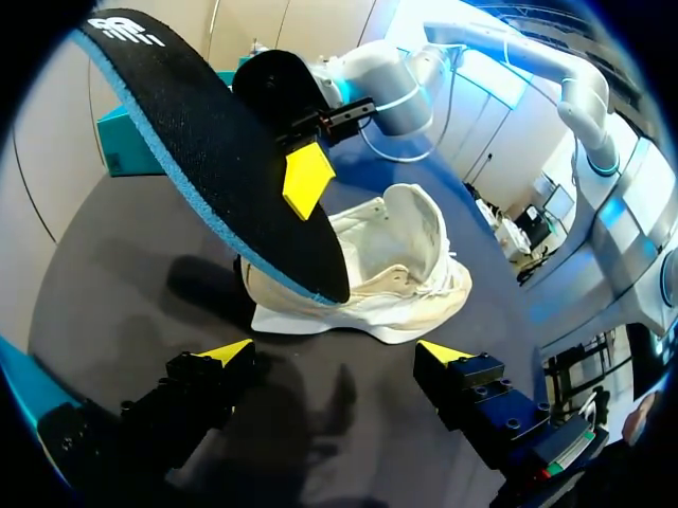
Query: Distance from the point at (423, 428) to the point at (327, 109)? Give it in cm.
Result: Roughly 34.1 cm
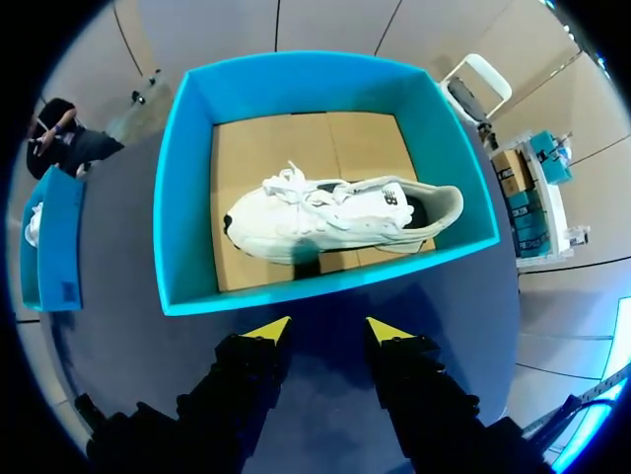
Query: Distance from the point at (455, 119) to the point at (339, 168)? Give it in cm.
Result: Roughly 20.1 cm
